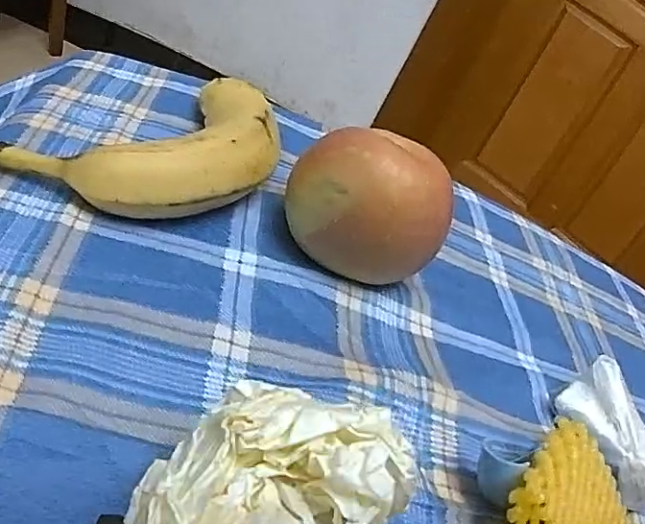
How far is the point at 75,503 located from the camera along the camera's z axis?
0.131 meters

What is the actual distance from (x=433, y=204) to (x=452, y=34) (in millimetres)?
1200

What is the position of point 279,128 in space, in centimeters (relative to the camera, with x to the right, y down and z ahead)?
(-2.4, -8.2, 35.3)

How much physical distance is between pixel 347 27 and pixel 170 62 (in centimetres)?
54.7

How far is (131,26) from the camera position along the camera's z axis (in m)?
1.607

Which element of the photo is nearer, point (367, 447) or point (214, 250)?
point (367, 447)

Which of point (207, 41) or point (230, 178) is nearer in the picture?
point (230, 178)

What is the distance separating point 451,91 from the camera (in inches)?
60.33

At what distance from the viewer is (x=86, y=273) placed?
195 mm

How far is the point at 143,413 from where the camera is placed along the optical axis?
6.38 inches

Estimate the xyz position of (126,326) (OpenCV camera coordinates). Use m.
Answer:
(-0.064, 0.020, 0.184)

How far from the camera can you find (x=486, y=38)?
147.7 centimetres

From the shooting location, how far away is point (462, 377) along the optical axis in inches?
9.61

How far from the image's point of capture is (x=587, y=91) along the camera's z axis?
4.646 ft

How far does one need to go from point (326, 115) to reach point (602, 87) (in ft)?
2.423

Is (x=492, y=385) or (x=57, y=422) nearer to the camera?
(x=57, y=422)

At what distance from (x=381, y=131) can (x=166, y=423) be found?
15.7 centimetres

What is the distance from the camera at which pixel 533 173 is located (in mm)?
1571

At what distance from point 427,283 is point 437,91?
4.113 feet

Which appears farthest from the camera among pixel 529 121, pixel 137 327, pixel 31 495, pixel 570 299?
pixel 529 121

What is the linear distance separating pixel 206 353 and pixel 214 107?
15.0 centimetres

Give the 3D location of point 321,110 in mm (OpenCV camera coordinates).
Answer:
(3, -397, 1513)

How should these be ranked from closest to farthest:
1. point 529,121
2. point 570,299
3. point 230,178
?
point 230,178 → point 570,299 → point 529,121
